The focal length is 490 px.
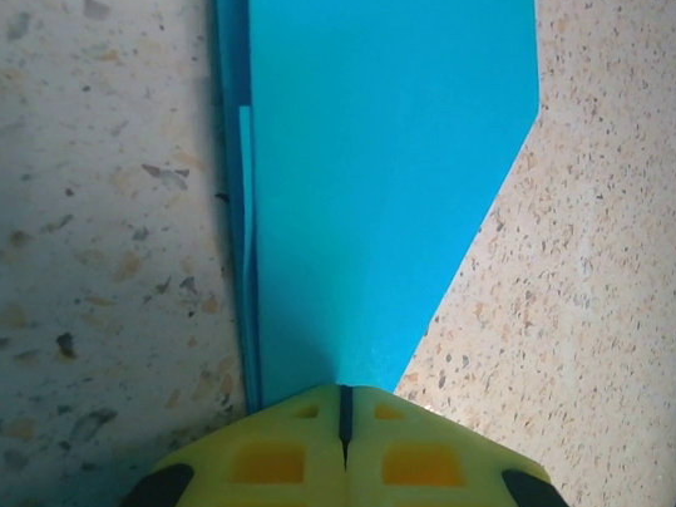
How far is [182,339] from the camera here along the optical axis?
2.93 inches

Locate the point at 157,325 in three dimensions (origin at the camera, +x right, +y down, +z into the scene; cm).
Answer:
(-2.6, 1.0, 7.1)

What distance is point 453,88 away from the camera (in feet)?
0.350

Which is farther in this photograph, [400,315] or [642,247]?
[642,247]

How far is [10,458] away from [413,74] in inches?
3.59

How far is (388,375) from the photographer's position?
105 mm

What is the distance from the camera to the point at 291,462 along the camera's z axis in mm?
72

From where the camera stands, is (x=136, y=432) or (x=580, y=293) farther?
(x=580, y=293)

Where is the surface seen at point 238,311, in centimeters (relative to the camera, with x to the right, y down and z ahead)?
(-1.6, 0.9, 8.0)

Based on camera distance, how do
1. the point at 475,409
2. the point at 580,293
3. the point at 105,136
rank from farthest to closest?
the point at 580,293, the point at 475,409, the point at 105,136

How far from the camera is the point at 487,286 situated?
0.129 metres

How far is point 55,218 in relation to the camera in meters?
0.061

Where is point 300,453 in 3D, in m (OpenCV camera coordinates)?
(-0.005, 0.028, 0.070)

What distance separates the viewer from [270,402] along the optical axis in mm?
85

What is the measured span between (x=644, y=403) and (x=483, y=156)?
0.626 feet

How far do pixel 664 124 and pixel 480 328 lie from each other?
148 mm

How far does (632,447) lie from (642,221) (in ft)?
0.364

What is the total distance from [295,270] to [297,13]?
43 mm

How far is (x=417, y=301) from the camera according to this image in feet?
0.357

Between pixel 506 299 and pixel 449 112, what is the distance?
5.7 centimetres

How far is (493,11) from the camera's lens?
0.114 m

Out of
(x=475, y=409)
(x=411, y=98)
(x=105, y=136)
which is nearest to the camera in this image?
(x=105, y=136)

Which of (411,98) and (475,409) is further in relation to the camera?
(475,409)
